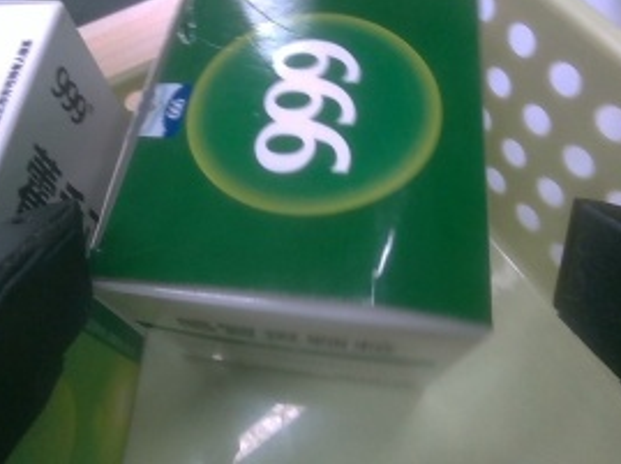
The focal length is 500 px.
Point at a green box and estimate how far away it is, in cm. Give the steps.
Pixel: (294, 243)
Opposite edges: (125, 175), (483, 175)
Span in the image = 483 - 125 = 358 px
True span ≈ 7.3 cm
Depth = focal length · true span / span in the image = 500 · 7.3 / 358 = 10.2 cm
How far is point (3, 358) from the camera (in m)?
0.062
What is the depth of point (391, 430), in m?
0.144
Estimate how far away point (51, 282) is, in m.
0.073
